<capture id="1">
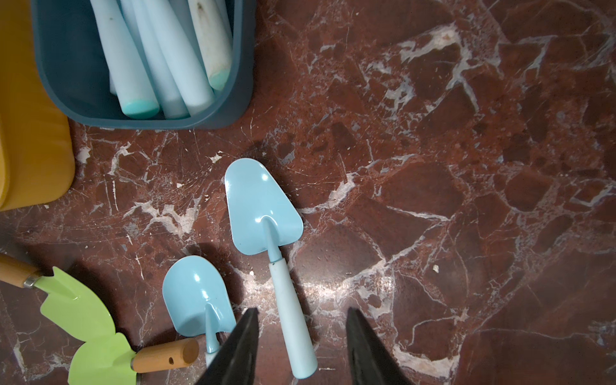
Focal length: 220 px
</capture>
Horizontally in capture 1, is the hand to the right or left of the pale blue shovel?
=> right
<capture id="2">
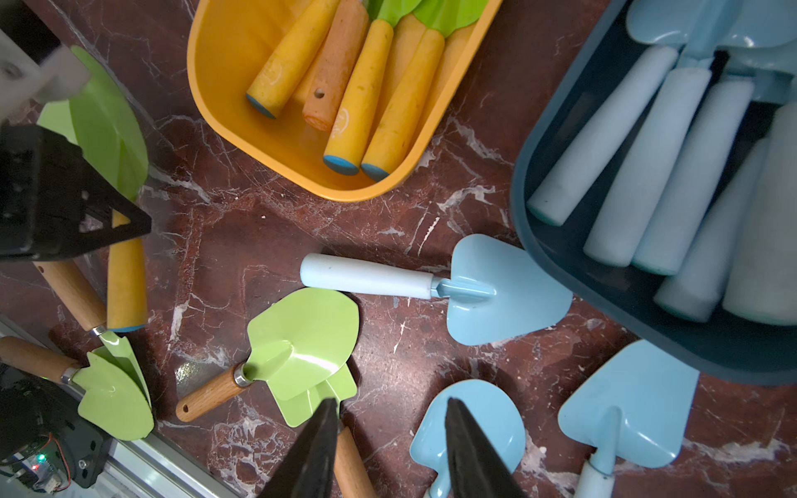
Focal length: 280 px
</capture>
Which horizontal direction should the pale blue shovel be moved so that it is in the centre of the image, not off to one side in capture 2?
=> left
